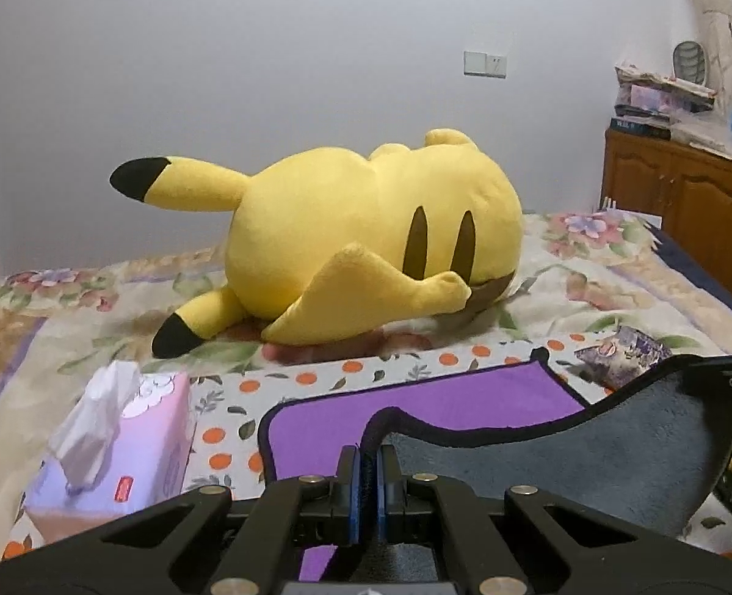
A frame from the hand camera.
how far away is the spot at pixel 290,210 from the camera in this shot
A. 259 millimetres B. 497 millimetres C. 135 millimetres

B

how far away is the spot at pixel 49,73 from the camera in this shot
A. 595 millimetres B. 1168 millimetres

B

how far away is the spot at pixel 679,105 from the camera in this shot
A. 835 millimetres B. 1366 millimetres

B

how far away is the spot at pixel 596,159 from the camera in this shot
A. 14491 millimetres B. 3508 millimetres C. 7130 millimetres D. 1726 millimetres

D

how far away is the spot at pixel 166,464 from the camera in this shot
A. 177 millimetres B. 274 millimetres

B

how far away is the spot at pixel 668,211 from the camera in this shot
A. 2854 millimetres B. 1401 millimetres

B

